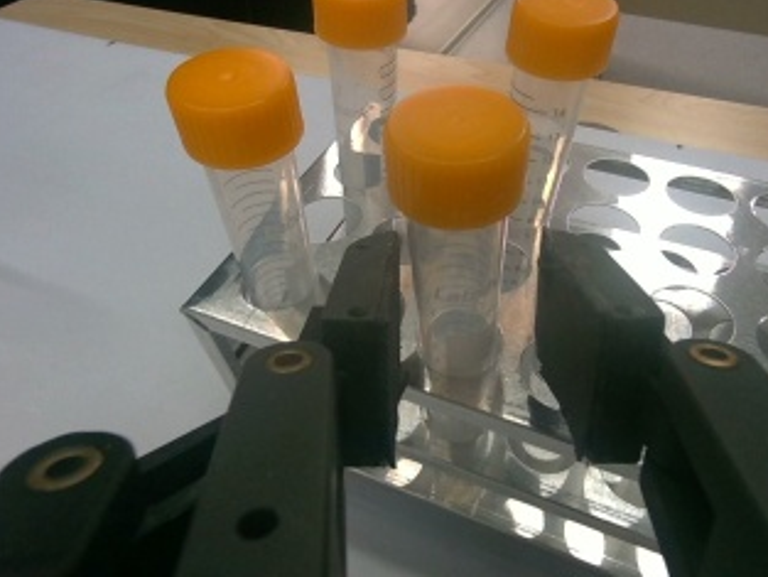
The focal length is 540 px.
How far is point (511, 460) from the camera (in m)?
0.10
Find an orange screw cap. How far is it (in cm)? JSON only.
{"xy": [563, 18], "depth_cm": 10.1}
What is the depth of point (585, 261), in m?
0.09
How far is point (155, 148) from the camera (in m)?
0.30
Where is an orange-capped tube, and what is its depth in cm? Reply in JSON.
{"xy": [460, 128], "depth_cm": 7.2}
